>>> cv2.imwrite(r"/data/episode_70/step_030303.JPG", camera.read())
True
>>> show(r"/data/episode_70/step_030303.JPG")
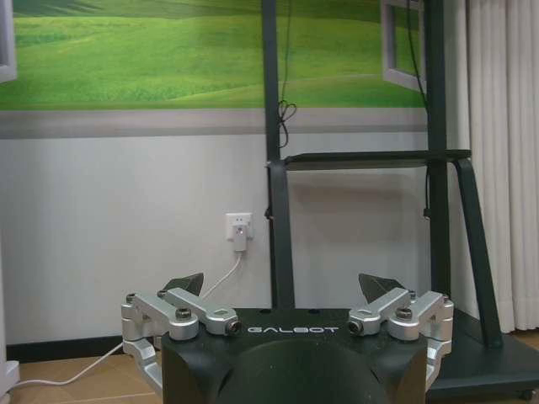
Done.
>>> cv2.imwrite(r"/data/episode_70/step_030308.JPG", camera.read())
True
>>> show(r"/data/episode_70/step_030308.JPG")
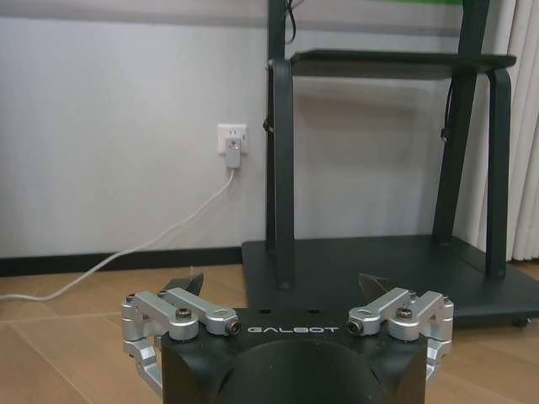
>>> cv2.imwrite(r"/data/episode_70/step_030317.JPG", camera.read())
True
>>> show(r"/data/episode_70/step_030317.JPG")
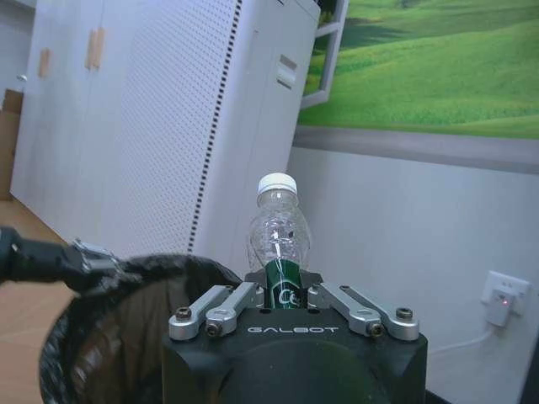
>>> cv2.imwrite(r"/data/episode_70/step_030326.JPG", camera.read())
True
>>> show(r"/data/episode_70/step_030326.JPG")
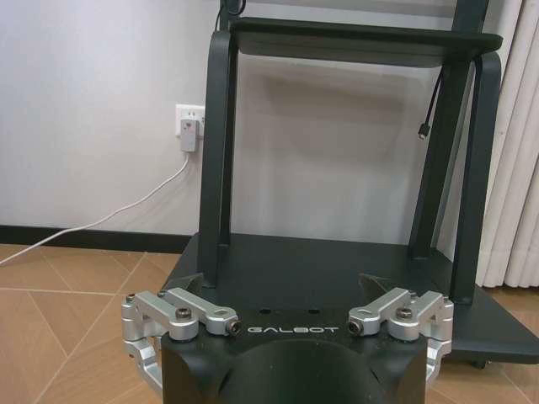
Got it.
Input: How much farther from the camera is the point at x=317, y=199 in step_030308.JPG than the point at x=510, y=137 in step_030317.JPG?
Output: 21.9 cm
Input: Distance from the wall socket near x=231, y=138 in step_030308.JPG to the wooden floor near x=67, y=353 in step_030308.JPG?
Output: Approximately 63.4 cm
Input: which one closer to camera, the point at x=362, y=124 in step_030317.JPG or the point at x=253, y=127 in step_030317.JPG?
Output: The point at x=253, y=127 in step_030317.JPG
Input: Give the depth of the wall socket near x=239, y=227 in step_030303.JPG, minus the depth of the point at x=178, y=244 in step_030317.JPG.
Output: 22.1 cm
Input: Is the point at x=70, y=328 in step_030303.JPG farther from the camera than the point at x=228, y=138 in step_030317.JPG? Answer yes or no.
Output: Yes
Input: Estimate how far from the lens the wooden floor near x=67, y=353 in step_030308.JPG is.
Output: Approximately 65.3 cm
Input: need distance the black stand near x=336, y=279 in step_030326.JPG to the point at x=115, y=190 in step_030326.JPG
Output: Approximately 65.8 cm
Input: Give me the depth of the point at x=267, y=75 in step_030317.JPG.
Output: Approximately 83.3 cm
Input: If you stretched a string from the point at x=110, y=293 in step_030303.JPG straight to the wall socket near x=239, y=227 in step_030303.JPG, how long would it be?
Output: Approximately 45.5 cm
